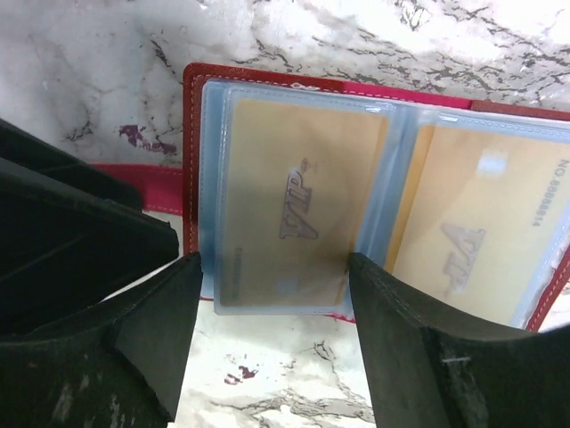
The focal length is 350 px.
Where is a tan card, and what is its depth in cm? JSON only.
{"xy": [304, 162], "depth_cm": 12.6}
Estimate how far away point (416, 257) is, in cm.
14.0
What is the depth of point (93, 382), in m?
0.068
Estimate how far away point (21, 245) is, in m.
0.089
